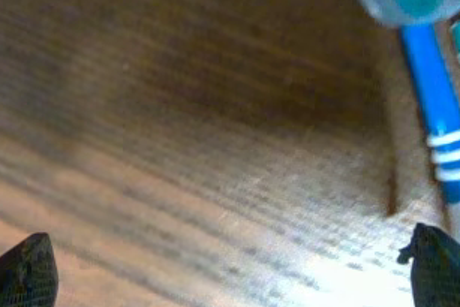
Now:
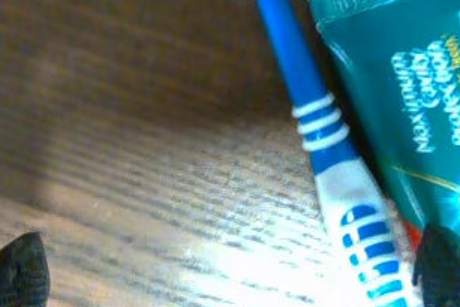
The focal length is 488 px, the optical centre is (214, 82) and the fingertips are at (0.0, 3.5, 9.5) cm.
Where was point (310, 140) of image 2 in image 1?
[445, 170]
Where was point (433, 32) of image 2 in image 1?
out of view
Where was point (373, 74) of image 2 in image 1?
out of view
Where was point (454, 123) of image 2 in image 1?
out of view
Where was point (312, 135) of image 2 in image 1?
[447, 165]
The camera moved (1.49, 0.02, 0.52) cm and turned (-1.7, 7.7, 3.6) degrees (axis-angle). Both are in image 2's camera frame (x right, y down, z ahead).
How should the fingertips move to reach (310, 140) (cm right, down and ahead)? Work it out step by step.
In image 1: (445, 170)
Lens distortion: small
With the camera's turn undone = (445, 170) rotated by (1.7, -7.7, -3.6) degrees = (373, 139)
Parallax in x = 373 - 310 = 63 px
Pixels from centre = 373 - 214 = 159 px
Depth = (focal length · move right - pixels from centre · move ahead) / parallax = (488 · 1.49 - 159 · 0.52) / 63 = (727.12 - 82.68) / 63 = 644.44 / 63 = 10.2 cm
Right of the camera = (x - centre x) · depth / focal length = (310 - 214) · 10.2 / 488 = 2.0 cm
Down from the camera = (y - centre y) · depth / focal length = (140 - 82) · 10.2 / 488 = 1.2 cm
From the fingertips = (right, down, depth) - fingertips = (2.0, 1.2, 10.2) - (0.0, 3.5, 9.5) = (2.0, -2.3, 0.7) cm
Would closing now pinch that exact spot? no
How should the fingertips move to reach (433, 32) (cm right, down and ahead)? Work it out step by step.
In image 1: out of view, so can't triangulate
Depth by eye ≈ 9.2 cm
Right of the camera = (x - centre x) · depth / focal length = (433 - 214) · 9.2 / 488 = 4.1 cm
Down from the camera = (y - centre y) · depth / focal length = (32 - 82) · 9.2 / 488 = -0.9 cm
From the fingertips = (right, down, depth) - fingertips = (4.1, -0.9, 9.2) - (0.0, 3.5, 9.5) = (4.1, -4.4, -0.3) cm
Would closing now pinch that exact spot? no
